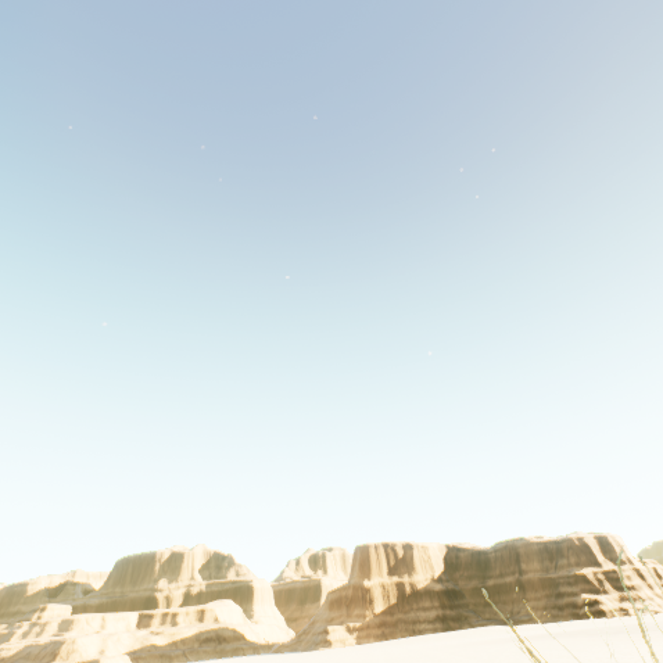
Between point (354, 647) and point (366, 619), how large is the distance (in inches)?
411

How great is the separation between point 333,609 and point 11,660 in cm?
4746

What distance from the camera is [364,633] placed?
74.4m

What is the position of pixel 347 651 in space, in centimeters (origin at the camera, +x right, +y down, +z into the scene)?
(285, 4170, 6076)

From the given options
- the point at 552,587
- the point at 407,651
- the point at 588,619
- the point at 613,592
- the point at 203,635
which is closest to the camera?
the point at 407,651

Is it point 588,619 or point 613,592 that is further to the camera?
point 613,592

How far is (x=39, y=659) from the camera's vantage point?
72.5m

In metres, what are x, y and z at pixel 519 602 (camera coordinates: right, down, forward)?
(33.72, 48.00, 78.42)

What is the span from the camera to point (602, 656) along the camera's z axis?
47.6ft

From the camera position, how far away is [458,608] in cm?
7938

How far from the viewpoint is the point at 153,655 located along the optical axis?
249 feet

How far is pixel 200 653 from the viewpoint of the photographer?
259 ft

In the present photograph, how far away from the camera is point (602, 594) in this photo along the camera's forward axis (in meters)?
71.8

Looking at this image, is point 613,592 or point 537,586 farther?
point 537,586

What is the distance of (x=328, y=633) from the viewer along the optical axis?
74.1m

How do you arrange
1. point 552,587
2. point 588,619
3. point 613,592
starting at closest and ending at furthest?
point 588,619 → point 613,592 → point 552,587

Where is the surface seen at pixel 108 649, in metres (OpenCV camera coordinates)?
(-32.62, 48.50, 74.82)

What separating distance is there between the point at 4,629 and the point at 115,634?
63.7 ft

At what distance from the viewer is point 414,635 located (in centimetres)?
7435

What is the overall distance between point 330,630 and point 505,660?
67.5 meters

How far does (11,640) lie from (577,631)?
84310 millimetres

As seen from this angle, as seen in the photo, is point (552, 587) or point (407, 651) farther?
point (552, 587)

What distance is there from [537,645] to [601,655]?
40.7 ft
